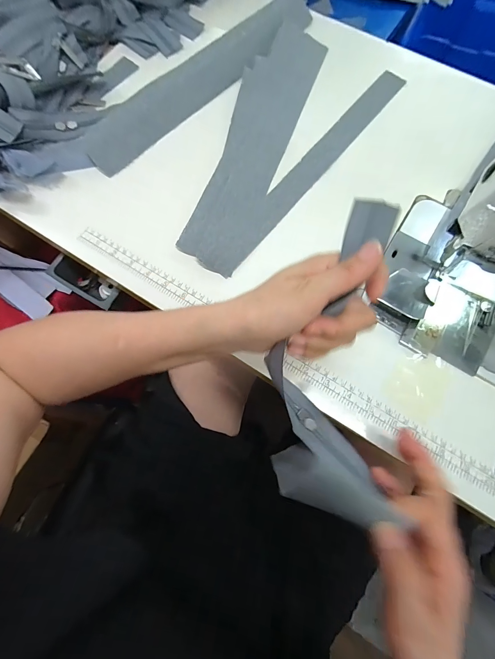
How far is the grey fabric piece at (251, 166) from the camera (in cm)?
40.7
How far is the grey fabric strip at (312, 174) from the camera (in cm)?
39.8
